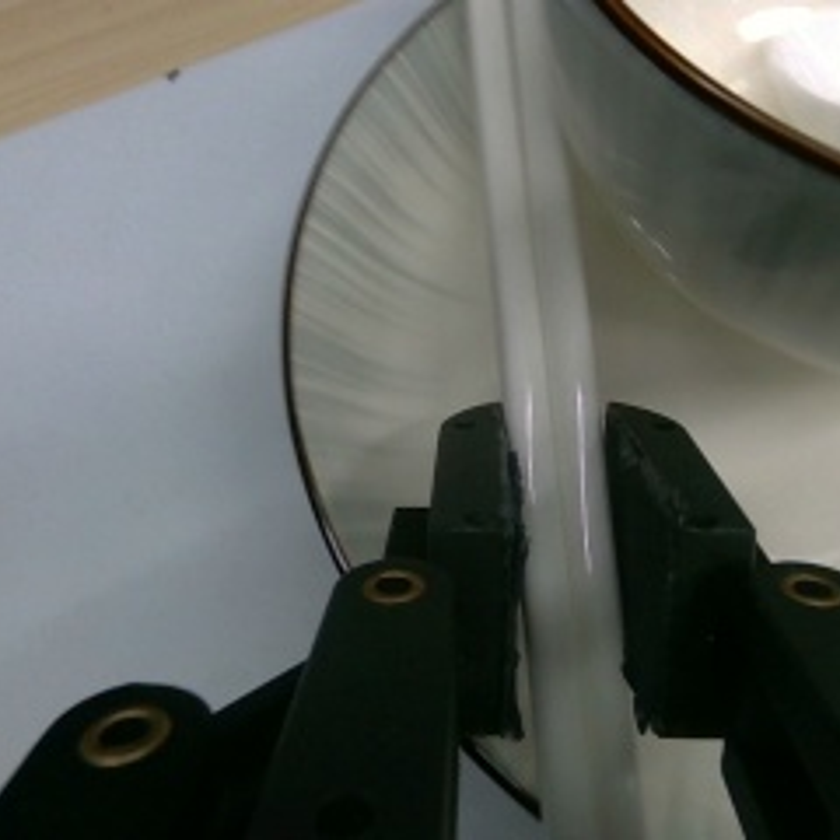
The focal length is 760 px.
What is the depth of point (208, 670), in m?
0.13
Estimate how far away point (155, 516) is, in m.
0.14
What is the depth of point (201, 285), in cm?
15.6
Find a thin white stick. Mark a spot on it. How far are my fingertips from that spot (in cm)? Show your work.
Where the fingertips would meet: pixel (554, 470), depth ≈ 11.4 cm
Thin white stick: pixel (554, 411), depth ≈ 9.4 cm
Ahead = object depth - fingertip depth = 9.4 - 11.4 = -2.0 cm
Right of the fingertips ≈ -0.2 cm
Down from the fingertips ≈ -0.9 cm
Distance = sqrt(ahead^2 + right^2 + down^2) = sqrt((-2.0)^2 + (-0.2)^2 + (-0.9)^2) = 2.2 cm
